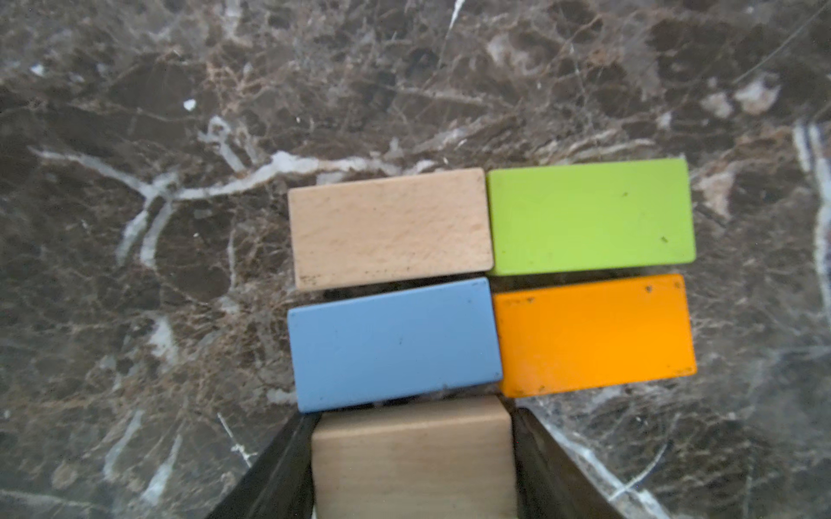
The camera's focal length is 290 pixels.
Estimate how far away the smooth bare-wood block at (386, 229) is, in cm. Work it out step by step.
Real span ≈ 5.9 cm
Edge pixels: (291, 240), (488, 218)
Span in pixels = √((488 - 291)² + (240 - 218)²) = 198 px
Depth = focal length × real span / span in pixels = 290 × 5.9 / 198 = 8.6 cm
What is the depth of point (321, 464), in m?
0.084
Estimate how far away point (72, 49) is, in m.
0.102
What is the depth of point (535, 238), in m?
0.086
